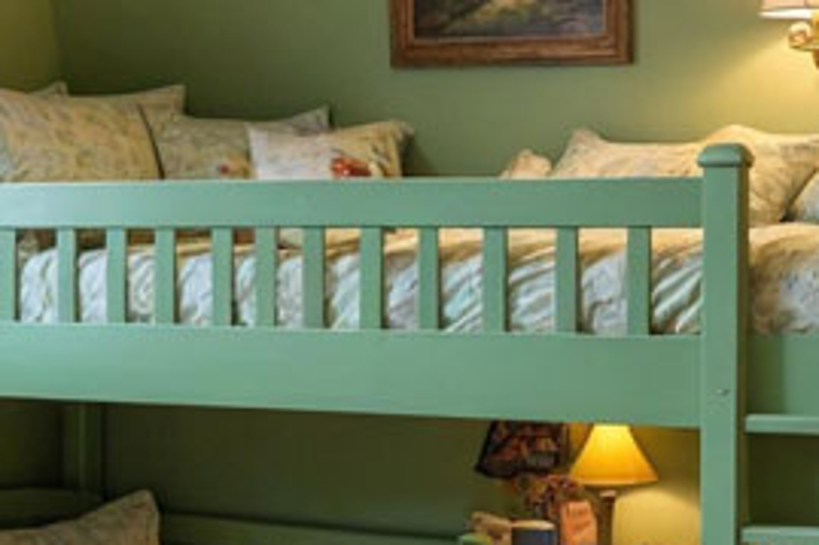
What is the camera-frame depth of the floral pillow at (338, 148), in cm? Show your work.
Opposite edges: (249, 154), (405, 150)
Physical size across the view ≈ 32.2 cm
Size in pixels = √((405 − 249)² + (154 − 150)²) = 156 px
Focal length ≈ 2140 px
Depth = focal length × physical size ÷ size in pixels = 2140 × 32.2 ÷ 156 = 441.7 cm
